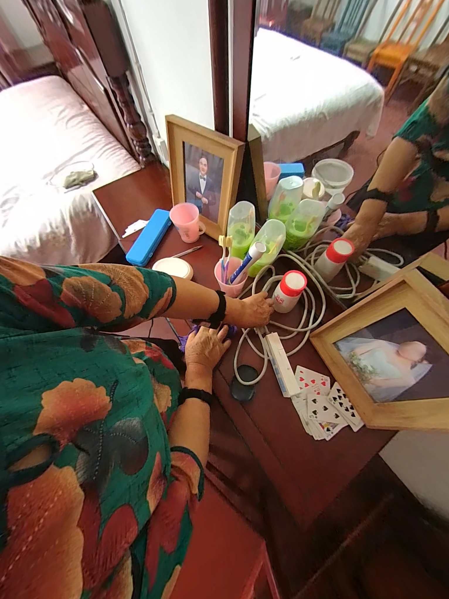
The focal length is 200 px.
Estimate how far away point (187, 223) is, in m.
0.655
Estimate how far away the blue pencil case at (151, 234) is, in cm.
73.7
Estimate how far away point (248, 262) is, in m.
0.509
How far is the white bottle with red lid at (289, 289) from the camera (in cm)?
56.2
